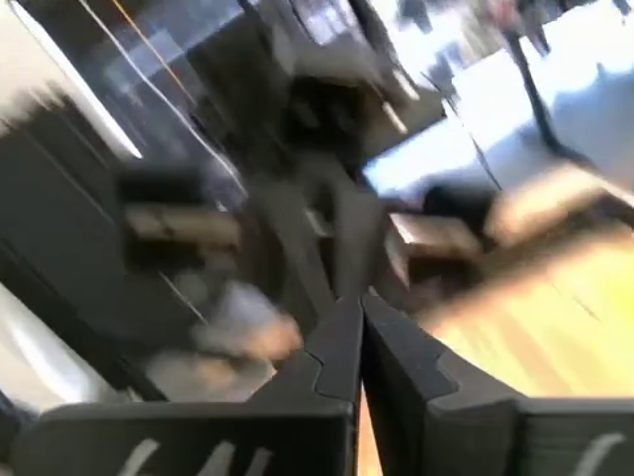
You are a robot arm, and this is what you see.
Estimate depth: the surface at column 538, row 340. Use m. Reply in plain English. It's 0.50 meters away.
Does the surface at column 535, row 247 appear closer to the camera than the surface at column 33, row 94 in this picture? yes
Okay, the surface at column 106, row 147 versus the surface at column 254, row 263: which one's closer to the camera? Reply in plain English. The surface at column 254, row 263 is closer.
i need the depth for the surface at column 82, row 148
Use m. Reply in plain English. The camera is 3.05 meters from the surface at column 82, row 148.
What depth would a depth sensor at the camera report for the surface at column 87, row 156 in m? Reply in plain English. Its depth is about 3.06 meters.
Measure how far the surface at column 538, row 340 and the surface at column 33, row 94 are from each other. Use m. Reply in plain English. ~3.53 meters
